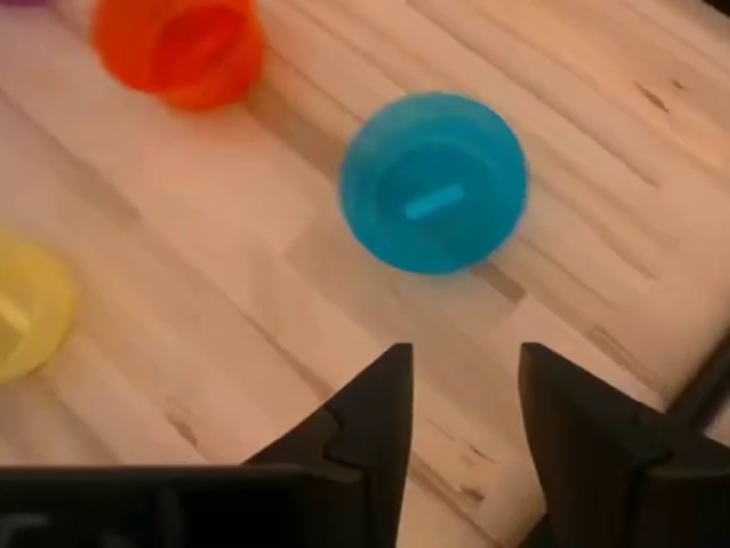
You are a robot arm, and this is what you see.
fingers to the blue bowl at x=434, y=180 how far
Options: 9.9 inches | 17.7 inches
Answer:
9.9 inches
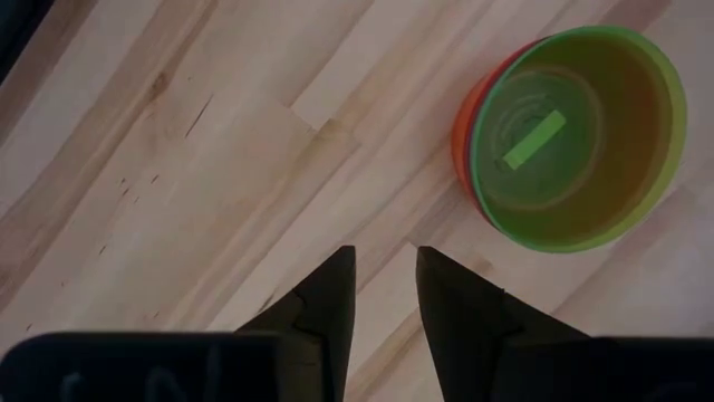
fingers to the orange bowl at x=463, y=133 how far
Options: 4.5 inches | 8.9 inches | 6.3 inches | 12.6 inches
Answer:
4.5 inches
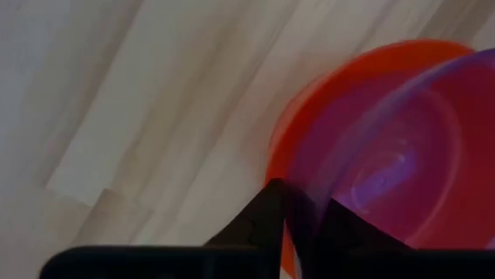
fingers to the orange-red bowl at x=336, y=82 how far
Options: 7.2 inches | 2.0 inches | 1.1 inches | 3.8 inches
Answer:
2.0 inches
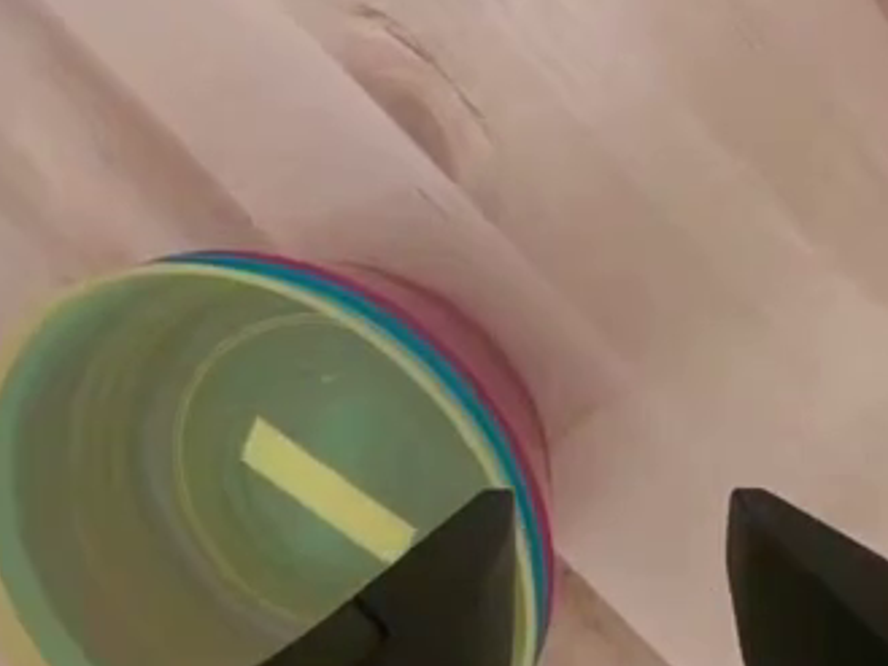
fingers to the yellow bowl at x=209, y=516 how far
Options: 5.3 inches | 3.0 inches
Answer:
5.3 inches
